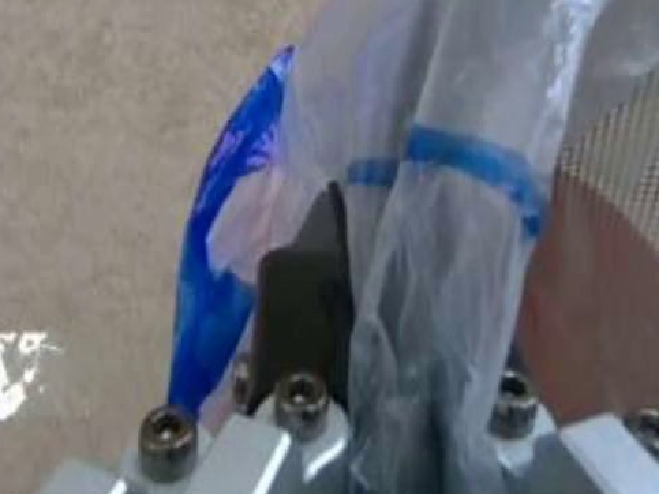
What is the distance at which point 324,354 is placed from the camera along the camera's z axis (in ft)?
0.350

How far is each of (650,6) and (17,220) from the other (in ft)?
1.364

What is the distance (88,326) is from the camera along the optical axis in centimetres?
43.7

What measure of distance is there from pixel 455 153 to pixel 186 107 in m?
0.426

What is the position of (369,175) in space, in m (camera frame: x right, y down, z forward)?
(0.007, -0.009, 0.111)

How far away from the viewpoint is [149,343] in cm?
44.5

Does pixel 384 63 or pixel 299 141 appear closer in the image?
pixel 384 63

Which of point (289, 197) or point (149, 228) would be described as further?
point (149, 228)

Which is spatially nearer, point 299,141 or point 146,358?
point 299,141

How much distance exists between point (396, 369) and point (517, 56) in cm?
3.8

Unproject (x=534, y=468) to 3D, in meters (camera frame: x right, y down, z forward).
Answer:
(0.028, 0.023, 0.092)

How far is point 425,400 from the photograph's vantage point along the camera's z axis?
3.80 inches

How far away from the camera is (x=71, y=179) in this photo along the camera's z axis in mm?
458

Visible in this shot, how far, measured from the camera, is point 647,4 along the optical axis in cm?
12.6

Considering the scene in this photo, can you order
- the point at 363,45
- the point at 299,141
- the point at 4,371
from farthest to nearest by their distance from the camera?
the point at 4,371 > the point at 299,141 > the point at 363,45

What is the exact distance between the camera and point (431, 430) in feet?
0.316

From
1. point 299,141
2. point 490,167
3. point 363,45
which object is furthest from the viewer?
point 299,141

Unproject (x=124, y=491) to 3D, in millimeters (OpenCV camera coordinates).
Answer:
(-25, 22, 81)

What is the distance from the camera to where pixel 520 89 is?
0.307 ft

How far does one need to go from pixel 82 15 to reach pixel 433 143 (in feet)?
1.505

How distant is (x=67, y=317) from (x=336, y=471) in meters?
0.383

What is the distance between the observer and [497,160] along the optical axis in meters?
0.093

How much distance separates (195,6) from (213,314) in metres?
0.402
